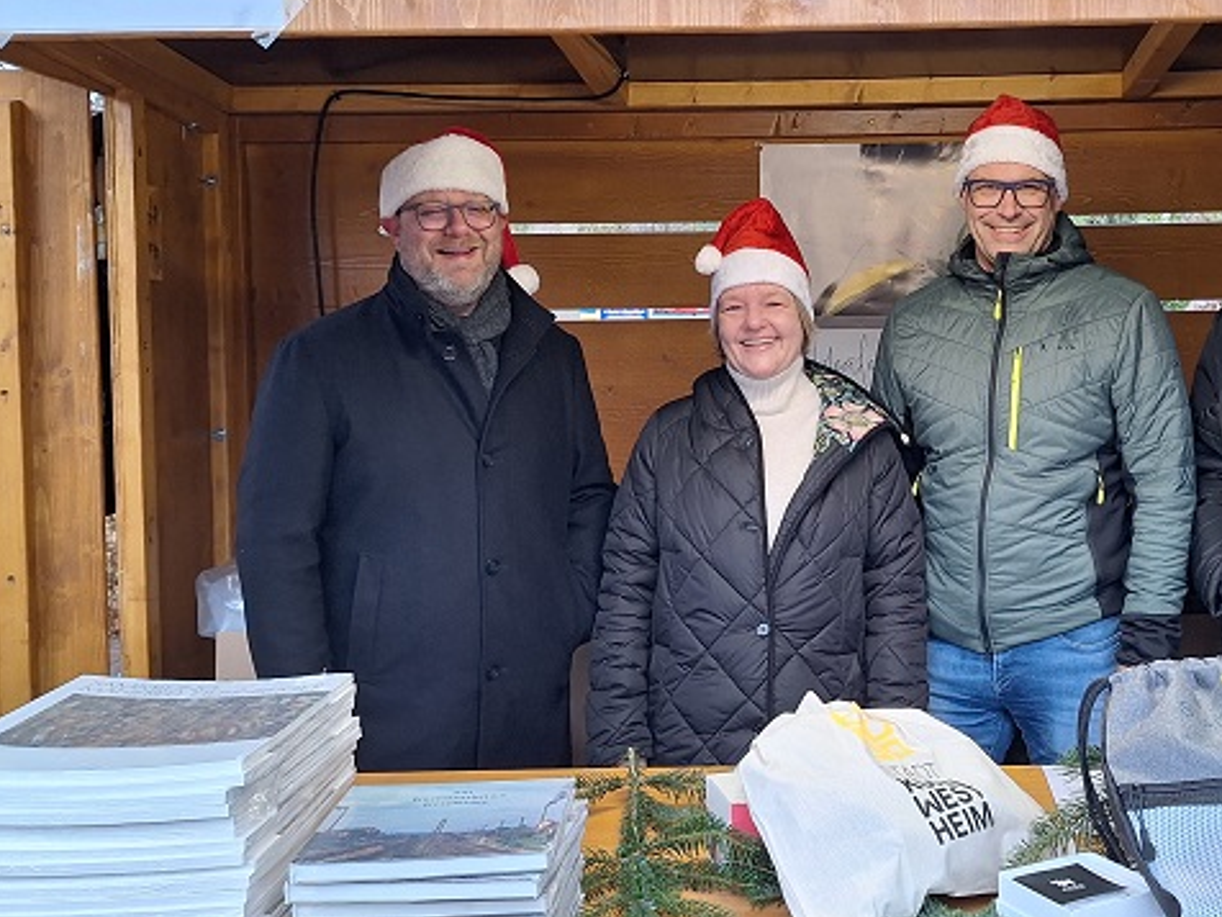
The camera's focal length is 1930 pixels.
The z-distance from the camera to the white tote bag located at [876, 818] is one hundred seventy-seven centimetres.
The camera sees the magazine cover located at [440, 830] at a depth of one hundred seventy-one centimetres.
